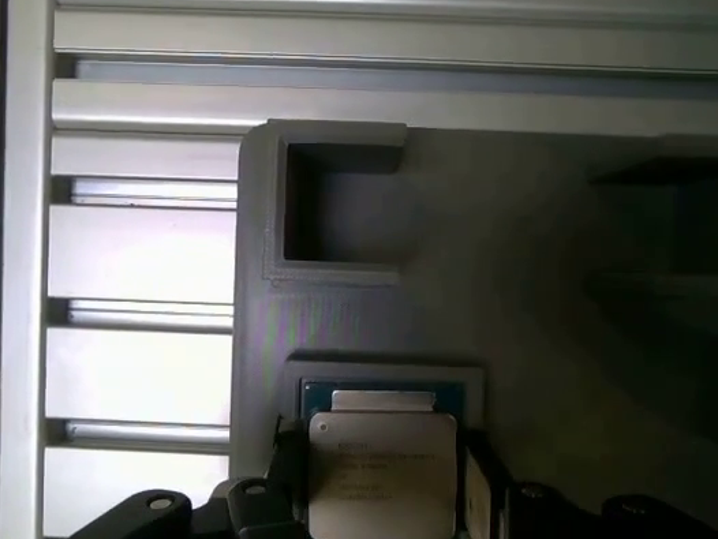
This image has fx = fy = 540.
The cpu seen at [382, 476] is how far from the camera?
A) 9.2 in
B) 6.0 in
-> B
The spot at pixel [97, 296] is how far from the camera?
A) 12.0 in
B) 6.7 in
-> B
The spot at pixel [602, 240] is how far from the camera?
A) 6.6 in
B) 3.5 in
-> A
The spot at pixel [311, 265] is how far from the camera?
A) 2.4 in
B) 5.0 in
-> B
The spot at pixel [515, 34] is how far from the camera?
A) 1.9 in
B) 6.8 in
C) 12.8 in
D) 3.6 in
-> B
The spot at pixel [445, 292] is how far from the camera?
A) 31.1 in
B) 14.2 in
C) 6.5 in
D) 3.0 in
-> C
